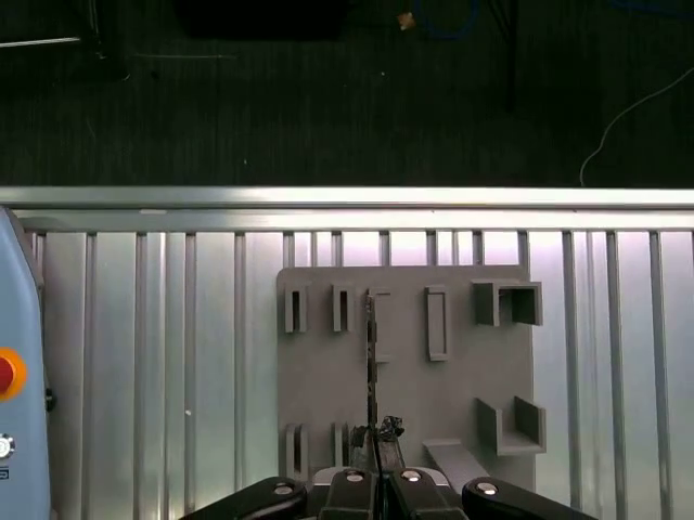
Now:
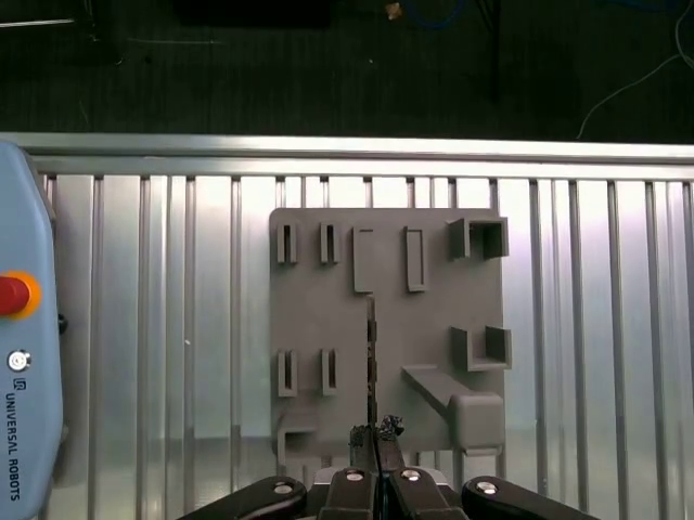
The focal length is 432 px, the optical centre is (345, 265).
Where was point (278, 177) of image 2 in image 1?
[285, 232]
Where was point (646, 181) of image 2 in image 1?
[693, 231]
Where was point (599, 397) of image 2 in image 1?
[641, 473]
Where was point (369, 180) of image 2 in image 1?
[385, 233]
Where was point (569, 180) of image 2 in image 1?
[607, 231]
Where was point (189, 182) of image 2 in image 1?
[189, 238]
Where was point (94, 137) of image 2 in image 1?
[87, 190]
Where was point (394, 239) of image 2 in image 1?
[413, 302]
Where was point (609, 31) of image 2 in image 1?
[632, 40]
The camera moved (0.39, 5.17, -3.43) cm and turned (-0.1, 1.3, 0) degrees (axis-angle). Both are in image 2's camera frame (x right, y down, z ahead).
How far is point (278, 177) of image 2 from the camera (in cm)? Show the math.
Same point in image 1: (285, 232)
Lens distortion: small
With the camera's turn undone = (285, 232) rotated by (0.1, -1.3, 0) degrees = (275, 231)
Shift in y = 231 - 177 = 54 px
Pixels from centre = 231 - 265 = -34 px
Depth = (focal length × move down - pixels from centre × move ahead) / shift = (432 × 5.17 - (-34) × (-3.43)) / 54 = (2233.44 - 116.62) / 54 = 2116.82 / 54 = 39.2 cm
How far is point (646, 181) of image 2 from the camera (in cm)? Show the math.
Same point in image 1: (693, 231)
Lens distortion: small
With the camera's turn undone = (693, 231) rotated by (0.1, -1.3, 0) degrees = (677, 231)
Shift in y = 231 - 181 = 50 px
Pixels from centre = 231 - 265 = -34 px
Depth = (focal length × move down - pixels from centre × move ahead) / shift = (432 × 5.17 - (-34) × (-3.43)) / 50 = (2233.44 - 116.62) / 50 = 2116.82 / 50 = 42.3 cm
